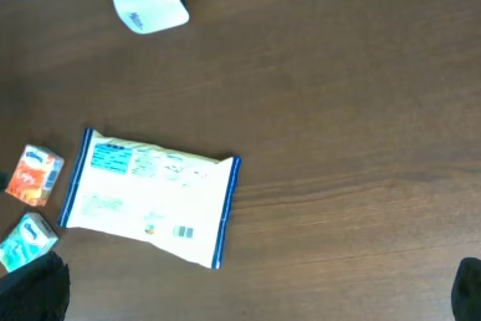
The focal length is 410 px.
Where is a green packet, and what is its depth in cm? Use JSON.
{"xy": [31, 240], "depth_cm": 54.6}
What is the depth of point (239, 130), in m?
0.530
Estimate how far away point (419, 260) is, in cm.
45.2
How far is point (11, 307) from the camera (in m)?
0.074
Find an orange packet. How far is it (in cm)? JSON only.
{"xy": [40, 166], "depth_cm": 56.3}
